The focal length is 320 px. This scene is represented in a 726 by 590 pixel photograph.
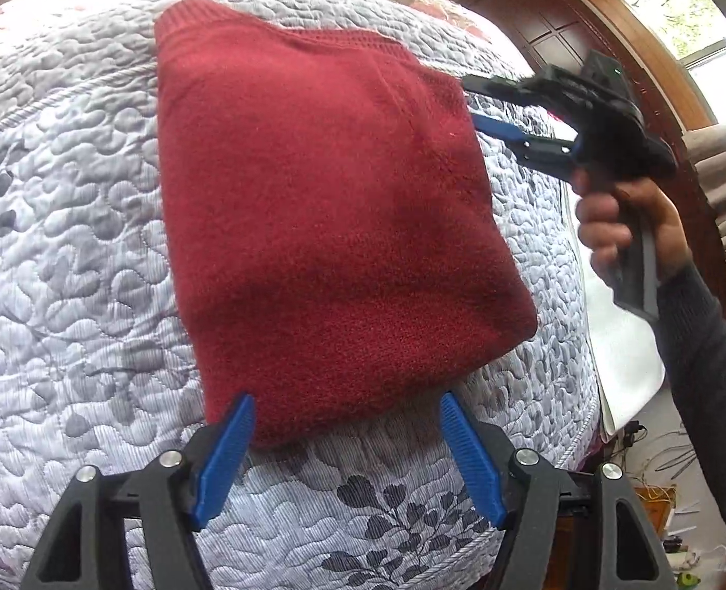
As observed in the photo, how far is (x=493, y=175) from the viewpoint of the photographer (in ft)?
0.98

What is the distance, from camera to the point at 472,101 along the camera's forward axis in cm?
29.6

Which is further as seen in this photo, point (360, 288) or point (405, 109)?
point (405, 109)

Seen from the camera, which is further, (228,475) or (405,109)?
(405,109)

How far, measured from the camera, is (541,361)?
29.7cm

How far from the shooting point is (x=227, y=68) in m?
0.14

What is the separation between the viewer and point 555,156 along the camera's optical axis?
22.1 cm

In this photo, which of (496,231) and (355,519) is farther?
(496,231)

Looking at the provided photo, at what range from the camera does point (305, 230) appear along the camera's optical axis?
141mm

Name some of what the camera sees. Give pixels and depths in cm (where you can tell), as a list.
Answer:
- grey-white quilted bedspread (63,268)
- window (685,9)
- dark red knit sweater (327,217): 14.8 cm

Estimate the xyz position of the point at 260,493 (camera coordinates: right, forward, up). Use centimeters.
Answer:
(-6.0, 15.7, -11.8)

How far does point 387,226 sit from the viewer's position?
16.6 centimetres

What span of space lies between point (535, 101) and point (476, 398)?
0.24m

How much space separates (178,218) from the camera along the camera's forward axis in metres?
0.13

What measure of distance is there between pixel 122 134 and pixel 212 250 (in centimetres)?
14.8

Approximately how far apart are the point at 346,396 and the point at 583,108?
245mm

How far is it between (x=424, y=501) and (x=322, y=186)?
0.754 ft

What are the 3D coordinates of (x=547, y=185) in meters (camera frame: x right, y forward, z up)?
(0.271, 0.391, 0.162)
